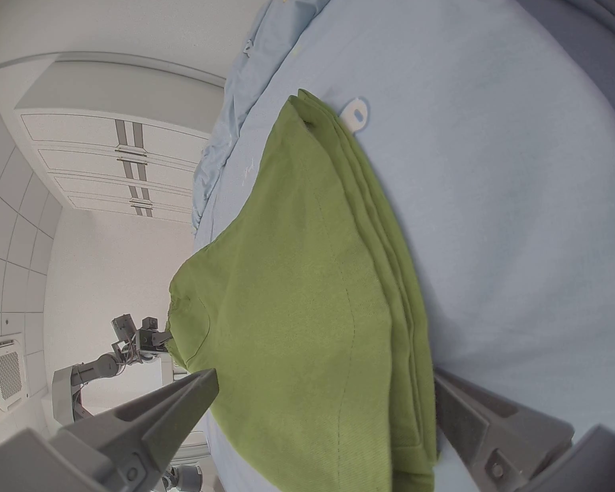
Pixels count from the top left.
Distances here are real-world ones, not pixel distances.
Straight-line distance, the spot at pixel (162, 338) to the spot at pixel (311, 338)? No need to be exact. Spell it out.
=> Fifty-four centimetres
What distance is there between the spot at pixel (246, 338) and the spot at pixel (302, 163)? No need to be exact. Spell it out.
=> Fourteen centimetres
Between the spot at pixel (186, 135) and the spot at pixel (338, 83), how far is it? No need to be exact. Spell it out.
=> One hundred thirty-seven centimetres
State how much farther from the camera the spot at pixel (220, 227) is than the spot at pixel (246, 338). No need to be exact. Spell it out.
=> Thirty centimetres
